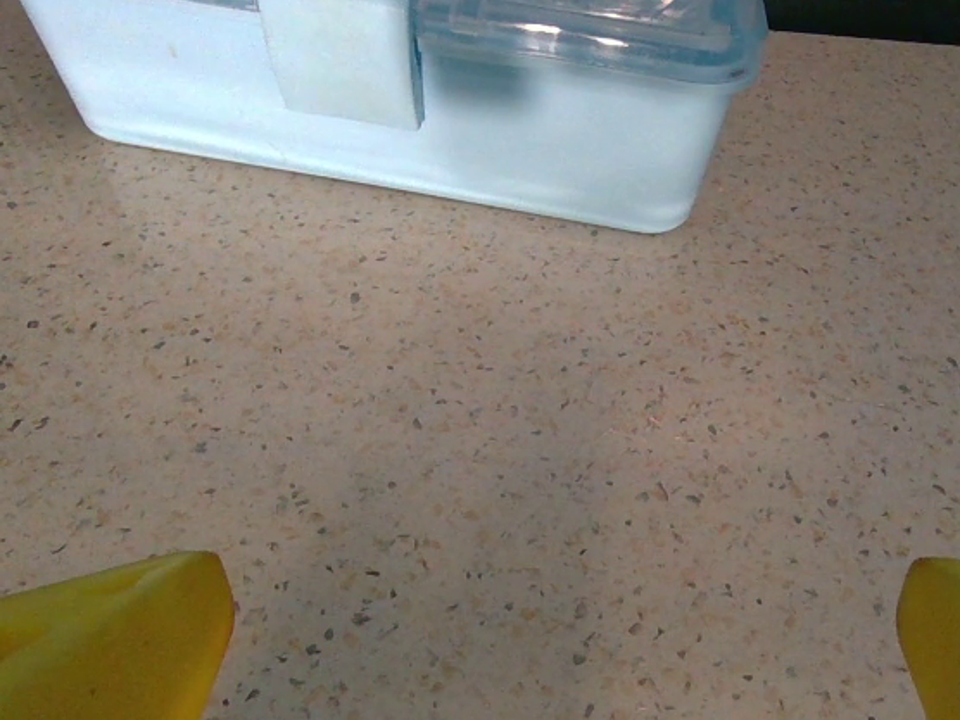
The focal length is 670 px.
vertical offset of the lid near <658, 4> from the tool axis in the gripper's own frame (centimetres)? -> In the gripper's frame, the vertical correction needed to align with the lid near <658, 4> is 7.4 cm up.
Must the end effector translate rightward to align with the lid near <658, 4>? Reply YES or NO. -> YES
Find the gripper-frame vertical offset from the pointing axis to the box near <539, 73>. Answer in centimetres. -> The gripper's vertical error to the box near <539, 73>, expressed in its own frame, is 5.4 cm up.
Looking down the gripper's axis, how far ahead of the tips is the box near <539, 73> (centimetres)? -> For the fingertips to be even with the box near <539, 73>, the arm must advance 16.3 cm.
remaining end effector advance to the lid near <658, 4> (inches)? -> The axial distance from the jaws to the lid near <658, 4> is 6.3 in.
